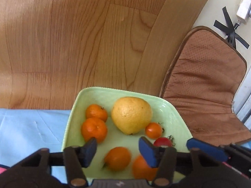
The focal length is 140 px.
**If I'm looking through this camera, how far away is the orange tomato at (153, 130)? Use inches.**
8.7

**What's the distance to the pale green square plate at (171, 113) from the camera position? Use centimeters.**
24.1

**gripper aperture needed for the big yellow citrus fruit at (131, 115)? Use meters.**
0.060

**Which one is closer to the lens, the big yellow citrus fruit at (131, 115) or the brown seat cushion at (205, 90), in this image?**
big yellow citrus fruit

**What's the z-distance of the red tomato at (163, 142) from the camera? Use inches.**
7.7

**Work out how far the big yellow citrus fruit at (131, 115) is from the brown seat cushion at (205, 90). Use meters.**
0.277

